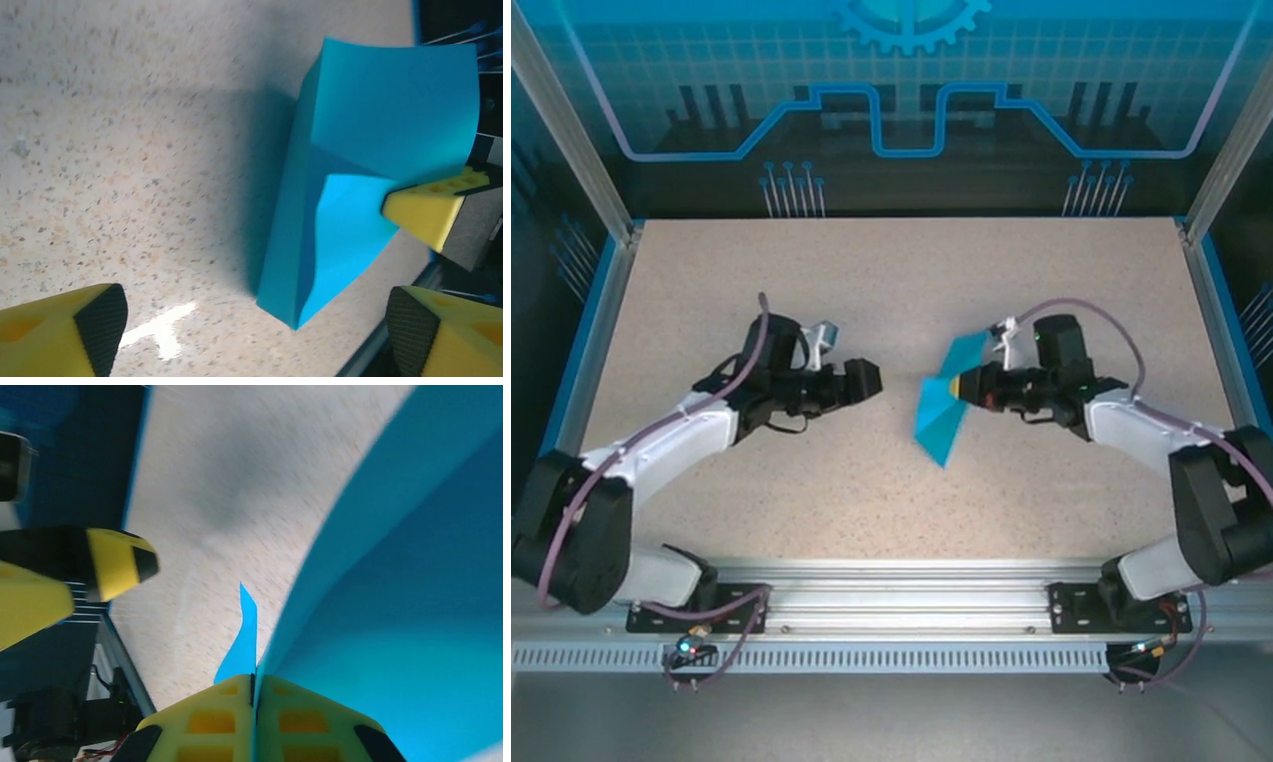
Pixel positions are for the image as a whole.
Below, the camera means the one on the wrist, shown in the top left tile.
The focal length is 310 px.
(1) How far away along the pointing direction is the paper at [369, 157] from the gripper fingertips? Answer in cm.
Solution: Roughly 10.7 centimeters.
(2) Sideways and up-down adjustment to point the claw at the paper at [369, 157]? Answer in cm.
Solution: 6.8 centimeters to the right, then 0.5 centimeters up.
